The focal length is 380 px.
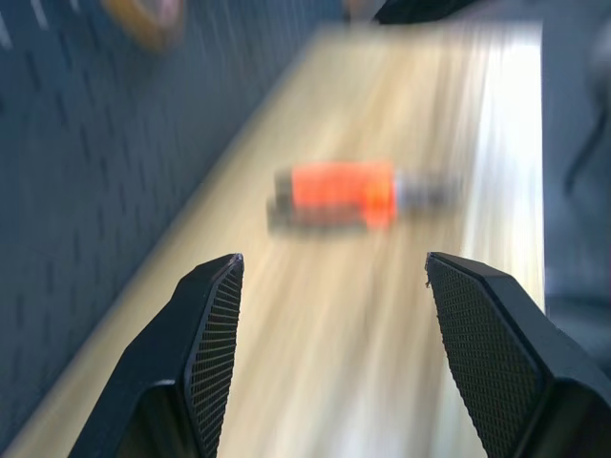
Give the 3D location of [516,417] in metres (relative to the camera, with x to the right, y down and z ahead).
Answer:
(0.037, 0.033, 0.064)

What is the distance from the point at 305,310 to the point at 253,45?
0.899 feet

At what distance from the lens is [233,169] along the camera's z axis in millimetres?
357

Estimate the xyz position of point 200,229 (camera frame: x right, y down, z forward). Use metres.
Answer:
(-0.089, -0.001, 0.317)

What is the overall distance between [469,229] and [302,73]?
282mm

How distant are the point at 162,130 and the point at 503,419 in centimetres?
28.7

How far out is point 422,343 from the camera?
0.23 metres

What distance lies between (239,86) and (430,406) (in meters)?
0.32

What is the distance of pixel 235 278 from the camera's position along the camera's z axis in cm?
9.6

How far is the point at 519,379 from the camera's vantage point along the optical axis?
0.208ft

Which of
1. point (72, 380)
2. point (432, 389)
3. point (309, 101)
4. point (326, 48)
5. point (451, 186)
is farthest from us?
point (326, 48)

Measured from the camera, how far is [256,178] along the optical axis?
0.34 meters

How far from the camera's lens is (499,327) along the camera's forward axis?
6.9cm

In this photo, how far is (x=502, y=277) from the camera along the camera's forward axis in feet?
0.26

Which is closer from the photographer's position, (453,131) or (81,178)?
(81,178)

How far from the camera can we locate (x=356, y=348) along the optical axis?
0.24m

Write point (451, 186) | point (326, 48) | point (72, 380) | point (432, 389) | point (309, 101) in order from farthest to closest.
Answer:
point (326, 48) > point (309, 101) > point (451, 186) > point (72, 380) > point (432, 389)

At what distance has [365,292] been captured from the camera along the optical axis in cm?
25.9

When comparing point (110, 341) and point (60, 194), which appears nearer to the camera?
point (60, 194)

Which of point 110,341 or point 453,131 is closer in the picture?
point 110,341

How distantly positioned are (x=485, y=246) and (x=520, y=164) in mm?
93

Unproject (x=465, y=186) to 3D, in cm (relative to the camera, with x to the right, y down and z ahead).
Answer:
(12.8, -3.5, 30.0)

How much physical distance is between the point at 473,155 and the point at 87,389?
344mm
